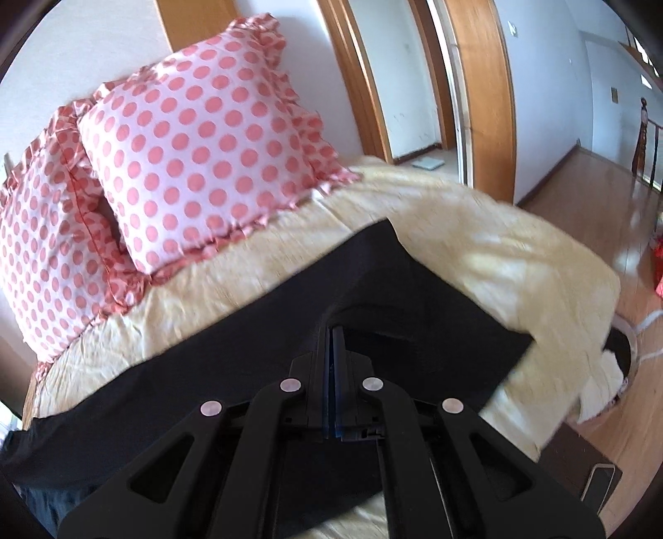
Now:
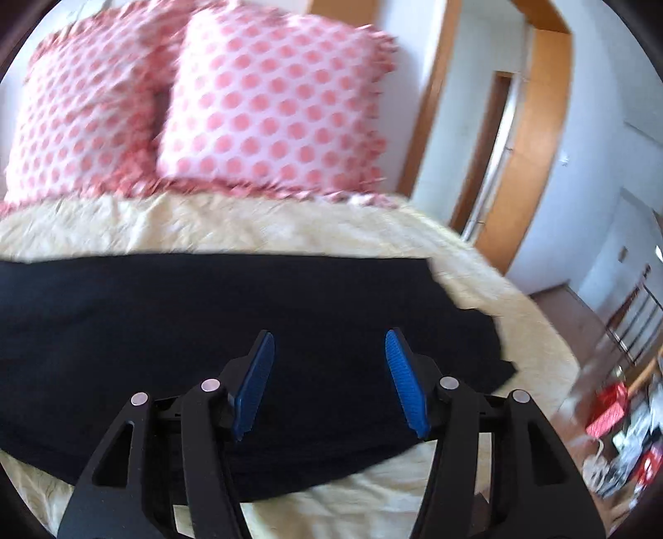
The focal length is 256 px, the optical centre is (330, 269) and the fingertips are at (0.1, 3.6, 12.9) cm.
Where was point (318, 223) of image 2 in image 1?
[283, 247]
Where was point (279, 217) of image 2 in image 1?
[247, 262]
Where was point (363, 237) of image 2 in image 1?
[333, 238]
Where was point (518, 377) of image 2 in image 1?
[541, 340]
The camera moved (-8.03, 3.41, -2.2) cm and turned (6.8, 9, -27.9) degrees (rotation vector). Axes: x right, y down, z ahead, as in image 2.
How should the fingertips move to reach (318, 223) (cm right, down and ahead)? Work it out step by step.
In image 1: (283, 247)
Lens distortion: small
Corrected for the turn = (283, 247) rotated by (-6.8, -9, 27.9) degrees = (251, 246)
Disparity in x = 251 - 318 = -67 px
Pixels from centre = 251 - 330 = -79 px
Depth = (focal length * move right - pixels from centre * move ahead) / disparity = (256 * (-8.03) - (-79) * (-2.2)) / (-67) = (-2055.68 - 173.8) / (-67) = -2229.48 / (-67) = 33.3 cm
Right of the camera = (x - centre x) * depth / focal length = (318 - 330) * 33.3 / 256 = -1.6 cm
Down from the camera = (y - centre y) * depth / focal length = (223 - 269) * 33.3 / 256 = -6.0 cm
From the fingertips = (right, down, depth) - fingertips = (-1.6, -6.0, 33.3) - (0.1, 3.6, 12.9) = (-1.7, -9.6, 20.4) cm
Is that point where the fingertips would close? no
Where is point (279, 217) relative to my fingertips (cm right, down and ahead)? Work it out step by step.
In image 1: (247, 262)
Lens distortion: small
Corrected for the turn = (247, 262) rotated by (-6.8, -9, 27.9) degrees = (209, 241)
Disparity in x = 209 - 279 = -70 px
Pixels from centre = 209 - 330 = -121 px
Depth = (focal length * move right - pixels from centre * move ahead) / disparity = (256 * (-8.03) - (-121) * (-2.2)) / (-70) = (-2055.68 - 266.2) / (-70) = -2321.88 / (-70) = 33.2 cm
Right of the camera ≈ -6.8 cm
Down from the camera ≈ -7.0 cm
From the fingertips = (right, down, depth) - fingertips = (-6.8, -7.0, 33.2) - (0.1, 3.6, 12.9) = (-6.9, -10.6, 20.3) cm
Is that point where the fingertips would close? no
